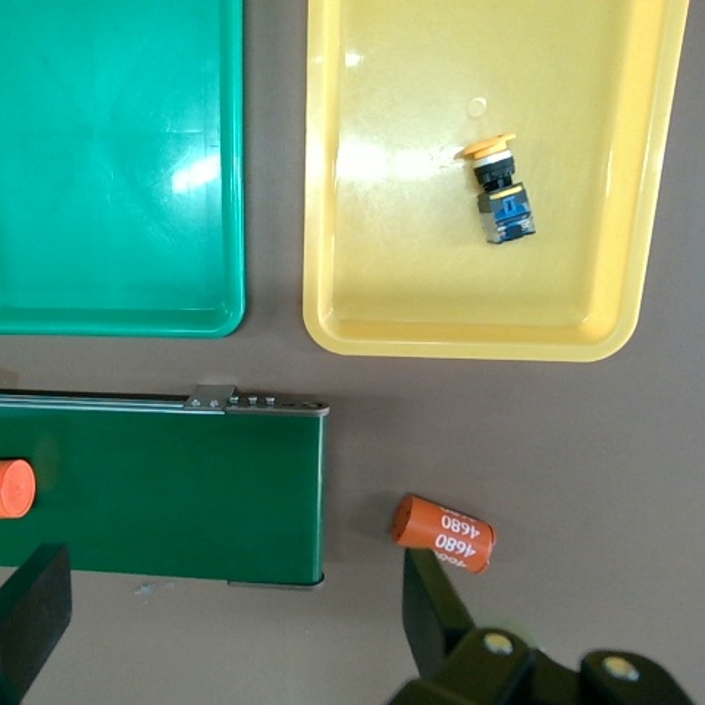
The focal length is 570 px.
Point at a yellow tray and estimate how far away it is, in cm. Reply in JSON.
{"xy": [467, 342], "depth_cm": 46.4}
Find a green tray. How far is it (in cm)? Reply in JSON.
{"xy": [87, 316], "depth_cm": 50.1}
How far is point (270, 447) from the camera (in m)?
0.45
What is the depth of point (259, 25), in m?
0.44
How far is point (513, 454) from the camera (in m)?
0.51
